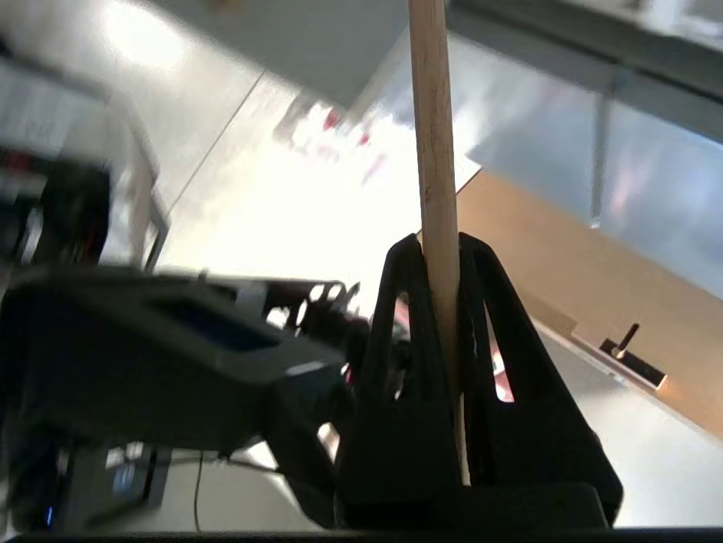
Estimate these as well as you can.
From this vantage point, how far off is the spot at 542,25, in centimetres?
68.4
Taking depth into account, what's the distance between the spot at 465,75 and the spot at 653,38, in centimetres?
29.1
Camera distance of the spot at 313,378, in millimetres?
399
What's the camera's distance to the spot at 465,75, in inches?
32.2
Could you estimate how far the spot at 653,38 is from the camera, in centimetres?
61.3
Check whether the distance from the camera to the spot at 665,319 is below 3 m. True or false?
true
